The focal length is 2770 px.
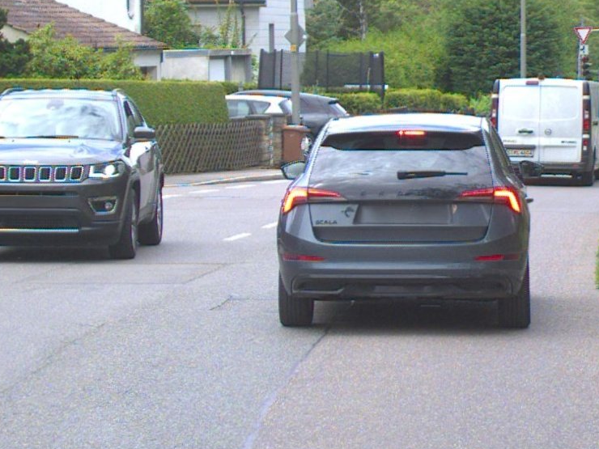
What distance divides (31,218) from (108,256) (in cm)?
212

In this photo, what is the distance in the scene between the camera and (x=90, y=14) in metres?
68.2

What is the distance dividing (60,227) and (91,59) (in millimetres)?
34331

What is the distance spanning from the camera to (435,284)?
1770 centimetres

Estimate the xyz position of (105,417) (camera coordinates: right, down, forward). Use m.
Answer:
(-0.96, 0.95, 13.85)

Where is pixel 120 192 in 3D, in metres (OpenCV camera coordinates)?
(-1.69, -0.30, 26.25)

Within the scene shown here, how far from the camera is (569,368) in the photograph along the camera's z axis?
54.3ft

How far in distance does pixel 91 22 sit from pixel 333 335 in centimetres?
4807

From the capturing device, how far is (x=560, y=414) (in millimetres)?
14111

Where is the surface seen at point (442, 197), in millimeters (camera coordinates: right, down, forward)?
(913, -171, 17739)

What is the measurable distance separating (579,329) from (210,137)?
3460cm

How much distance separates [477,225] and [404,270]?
1.83 ft

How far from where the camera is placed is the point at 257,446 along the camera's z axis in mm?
12851

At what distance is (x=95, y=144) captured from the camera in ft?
87.6

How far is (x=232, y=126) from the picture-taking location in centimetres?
5543

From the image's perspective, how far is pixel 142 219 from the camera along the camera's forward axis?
26.2m

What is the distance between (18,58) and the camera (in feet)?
188

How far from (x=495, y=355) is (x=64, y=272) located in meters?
8.41
